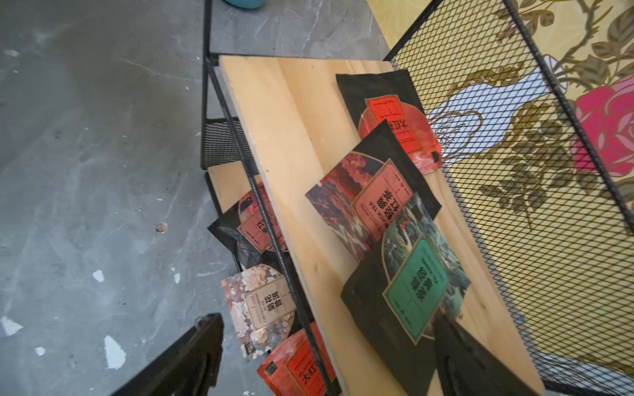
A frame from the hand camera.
Query: How far away does the bright red bag at column 397, row 130 sit from the point where this was shot? Roughly is fine.
Result: Depth: 0.17 metres.
Query: If I'm looking through this camera, how far away is the dark red bag at column 363, row 206? Roughly is fine.
Result: Somewhere near 0.14 metres.
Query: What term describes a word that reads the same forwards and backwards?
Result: Such a word is called a palindrome.
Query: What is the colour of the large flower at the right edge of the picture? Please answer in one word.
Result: Pink
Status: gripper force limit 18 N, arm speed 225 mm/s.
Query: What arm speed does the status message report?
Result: The reported arm speed is 225 mm/s.
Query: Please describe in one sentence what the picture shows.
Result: The picture shows a rack with wooden shelves and mesh sides holding several printed packets, with a worn grey floor beside it.
Query: Tell me the distance from the camera to the green tea bag at column 415, row 295. Roughly is fine.
Result: Maybe 0.14 metres.
Query: what is distance of the spot at column 85, row 154 to the camera
Roughly is fine.
Result: Estimated at 0.22 metres.
